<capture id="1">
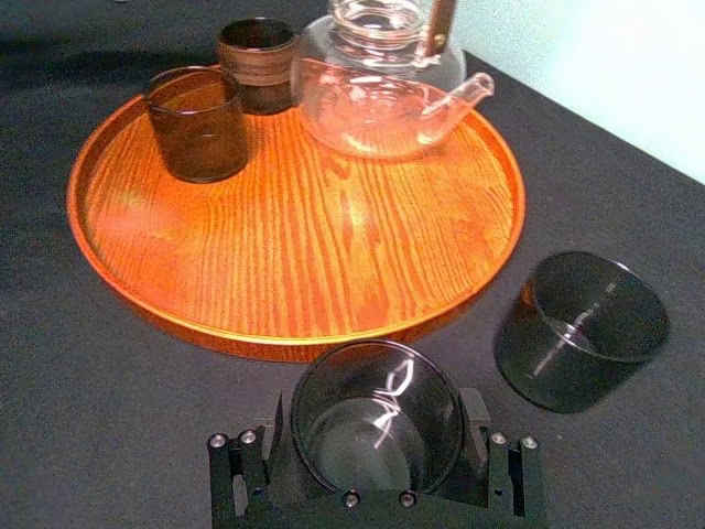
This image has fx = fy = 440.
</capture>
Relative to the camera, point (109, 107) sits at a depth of 390 mm.
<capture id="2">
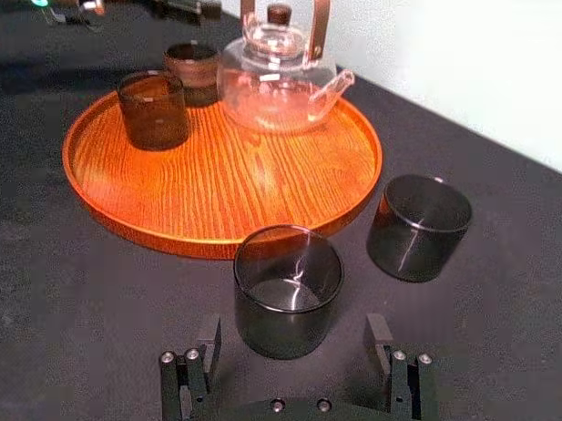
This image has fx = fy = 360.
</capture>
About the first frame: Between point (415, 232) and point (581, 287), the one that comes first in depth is point (581, 287).
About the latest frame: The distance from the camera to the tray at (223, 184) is 345 mm.
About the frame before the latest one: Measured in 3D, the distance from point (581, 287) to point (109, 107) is 411 mm.
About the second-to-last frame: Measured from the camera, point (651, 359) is 186 mm away.
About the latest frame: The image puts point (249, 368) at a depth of 220 mm.
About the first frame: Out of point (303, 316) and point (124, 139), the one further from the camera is point (124, 139).
